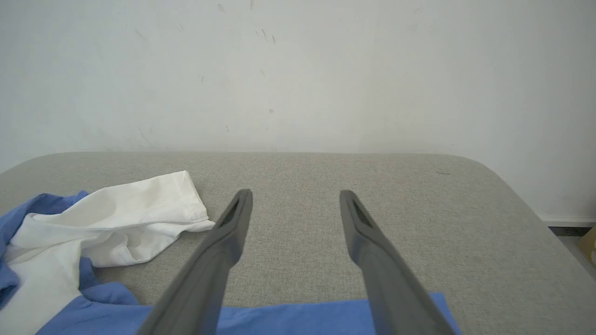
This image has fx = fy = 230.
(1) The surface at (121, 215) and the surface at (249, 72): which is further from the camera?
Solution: the surface at (249, 72)
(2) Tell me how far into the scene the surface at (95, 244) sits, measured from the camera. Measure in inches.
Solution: 9.9 inches
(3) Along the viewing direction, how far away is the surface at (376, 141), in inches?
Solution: 22.7 inches
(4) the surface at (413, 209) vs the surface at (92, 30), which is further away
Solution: the surface at (92, 30)
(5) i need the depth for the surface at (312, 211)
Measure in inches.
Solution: 12.5 inches
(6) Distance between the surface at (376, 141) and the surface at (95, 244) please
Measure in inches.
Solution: 22.0 inches
